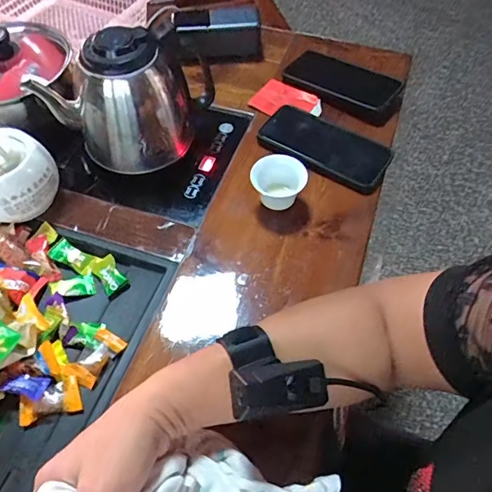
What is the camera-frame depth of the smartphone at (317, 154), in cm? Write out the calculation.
Edges: (265, 122), (384, 175)
True span parallel to the image plane ≈ 17.0 cm
Span in the image = √((384 − 265)² + (175 − 122)²) = 130 px
Focal length ≈ 440 px
Distance = focal length × true span / span in the image = 440 × 17.0 / 130 = 57.5 cm
